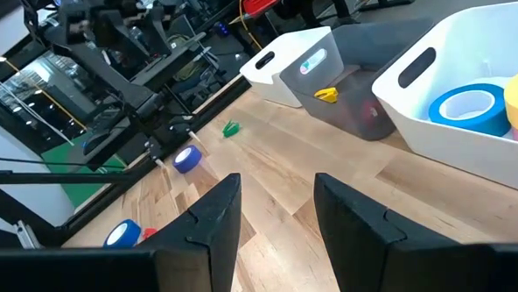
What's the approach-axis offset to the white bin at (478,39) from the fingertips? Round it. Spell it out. Twenty centimetres
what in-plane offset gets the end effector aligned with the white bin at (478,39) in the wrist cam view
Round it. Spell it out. Twenty-two centimetres to the right / five centimetres up
